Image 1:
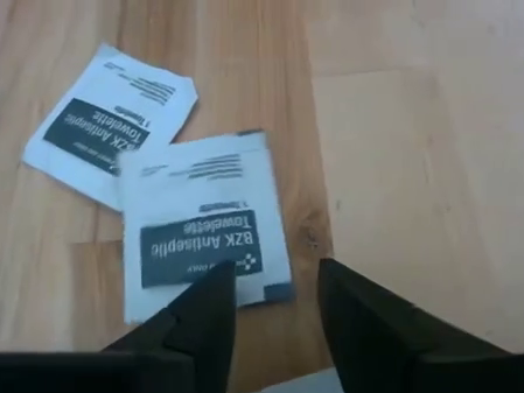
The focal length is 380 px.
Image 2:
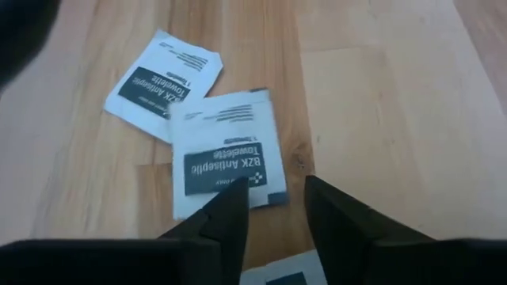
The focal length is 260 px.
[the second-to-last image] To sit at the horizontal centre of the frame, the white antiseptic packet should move right.
